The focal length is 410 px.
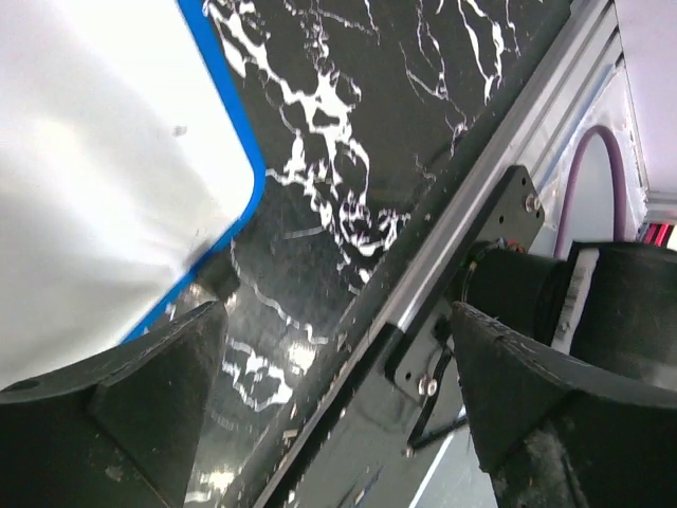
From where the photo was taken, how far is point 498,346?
0.340ft

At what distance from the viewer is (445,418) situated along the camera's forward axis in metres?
0.320

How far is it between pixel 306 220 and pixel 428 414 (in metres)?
0.180

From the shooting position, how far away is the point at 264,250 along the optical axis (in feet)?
0.691

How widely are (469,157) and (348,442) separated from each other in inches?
8.59

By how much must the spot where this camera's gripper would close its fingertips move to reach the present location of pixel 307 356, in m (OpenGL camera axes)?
(-0.017, -0.037, -0.089)

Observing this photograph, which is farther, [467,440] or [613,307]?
[467,440]

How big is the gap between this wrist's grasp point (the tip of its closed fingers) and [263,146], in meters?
0.096

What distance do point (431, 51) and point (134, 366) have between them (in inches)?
9.87

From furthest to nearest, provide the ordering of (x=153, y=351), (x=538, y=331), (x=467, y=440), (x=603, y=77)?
1. (x=603, y=77)
2. (x=467, y=440)
3. (x=538, y=331)
4. (x=153, y=351)

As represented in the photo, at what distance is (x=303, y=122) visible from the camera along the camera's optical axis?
8.31 inches

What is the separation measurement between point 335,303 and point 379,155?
0.301 feet

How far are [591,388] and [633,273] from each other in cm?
16.5

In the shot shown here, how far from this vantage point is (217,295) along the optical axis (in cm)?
19.9

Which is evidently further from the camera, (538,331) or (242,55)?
(538,331)

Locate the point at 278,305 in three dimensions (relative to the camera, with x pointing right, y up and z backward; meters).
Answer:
(-0.033, -0.025, -0.221)

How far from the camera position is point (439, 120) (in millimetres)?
274

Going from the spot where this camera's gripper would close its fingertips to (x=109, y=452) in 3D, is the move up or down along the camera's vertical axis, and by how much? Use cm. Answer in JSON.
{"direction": "down", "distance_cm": 1.8}

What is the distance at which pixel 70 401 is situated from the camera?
6.7cm

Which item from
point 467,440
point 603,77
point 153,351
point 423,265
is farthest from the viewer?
point 603,77

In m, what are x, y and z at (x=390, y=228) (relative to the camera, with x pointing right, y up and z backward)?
(0.032, 0.019, -0.263)

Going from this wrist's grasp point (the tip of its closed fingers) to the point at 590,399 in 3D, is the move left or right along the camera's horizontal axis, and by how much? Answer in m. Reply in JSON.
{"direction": "right", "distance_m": 0.043}

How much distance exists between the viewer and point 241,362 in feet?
0.699

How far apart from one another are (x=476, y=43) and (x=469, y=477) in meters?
0.361

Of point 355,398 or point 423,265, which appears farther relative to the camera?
point 423,265

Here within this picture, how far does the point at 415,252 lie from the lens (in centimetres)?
29.4

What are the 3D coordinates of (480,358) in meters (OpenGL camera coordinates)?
(0.040, -0.029, -0.117)
